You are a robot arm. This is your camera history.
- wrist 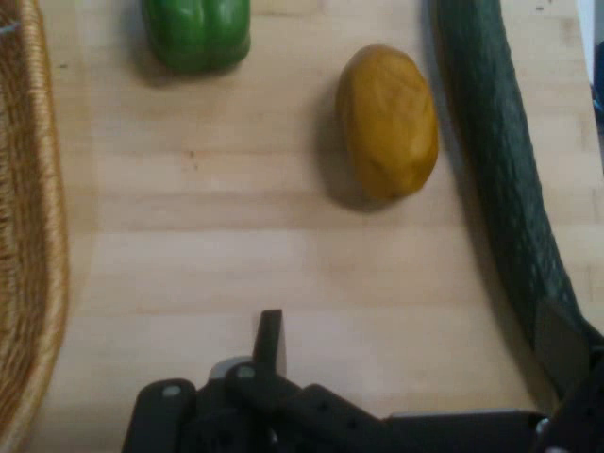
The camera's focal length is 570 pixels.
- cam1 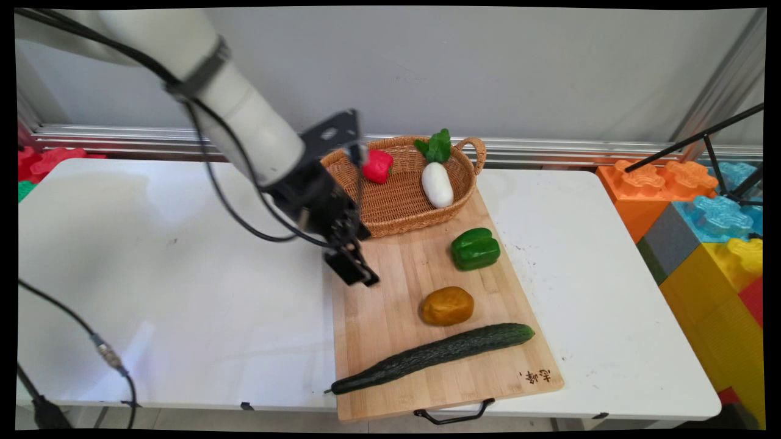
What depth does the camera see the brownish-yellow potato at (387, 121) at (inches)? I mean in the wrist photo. The brownish-yellow potato at (387, 121) sits about 12.3 in away.
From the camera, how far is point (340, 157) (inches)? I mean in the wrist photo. Roughly 14.2 in.
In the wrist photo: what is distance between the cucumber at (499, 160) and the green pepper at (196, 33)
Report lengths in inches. It comes to 7.4 in.
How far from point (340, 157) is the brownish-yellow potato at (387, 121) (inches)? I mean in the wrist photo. roughly 2.2 in
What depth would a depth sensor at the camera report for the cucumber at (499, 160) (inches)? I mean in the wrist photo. 13.3 in or so.
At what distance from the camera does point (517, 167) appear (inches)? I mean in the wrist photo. Depth: 13.1 in.
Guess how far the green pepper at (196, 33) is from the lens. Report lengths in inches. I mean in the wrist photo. Depth: 12.7 in.
